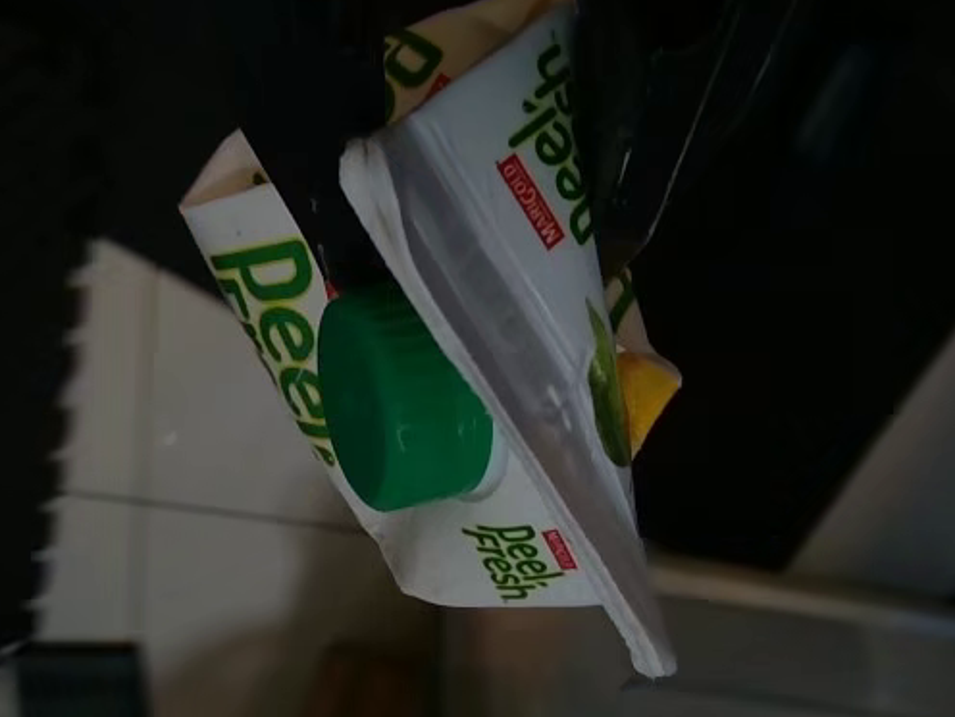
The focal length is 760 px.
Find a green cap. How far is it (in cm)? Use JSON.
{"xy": [397, 401], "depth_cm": 7.7}
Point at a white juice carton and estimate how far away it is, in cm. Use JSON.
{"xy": [459, 288], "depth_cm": 6.8}
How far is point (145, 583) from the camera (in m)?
0.776
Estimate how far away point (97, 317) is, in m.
0.698
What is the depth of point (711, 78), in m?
0.066
